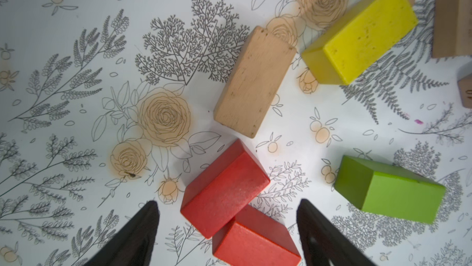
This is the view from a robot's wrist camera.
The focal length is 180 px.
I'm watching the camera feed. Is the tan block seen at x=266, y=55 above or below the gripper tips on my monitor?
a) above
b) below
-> a) above
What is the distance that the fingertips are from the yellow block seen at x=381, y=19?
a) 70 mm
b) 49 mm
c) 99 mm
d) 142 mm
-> d) 142 mm
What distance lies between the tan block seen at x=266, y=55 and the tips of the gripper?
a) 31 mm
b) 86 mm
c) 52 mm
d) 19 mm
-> b) 86 mm
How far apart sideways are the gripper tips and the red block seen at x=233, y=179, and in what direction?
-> Right by 6 mm
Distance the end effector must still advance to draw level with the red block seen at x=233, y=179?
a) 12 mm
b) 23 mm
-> b) 23 mm
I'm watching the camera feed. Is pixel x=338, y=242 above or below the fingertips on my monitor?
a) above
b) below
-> b) below
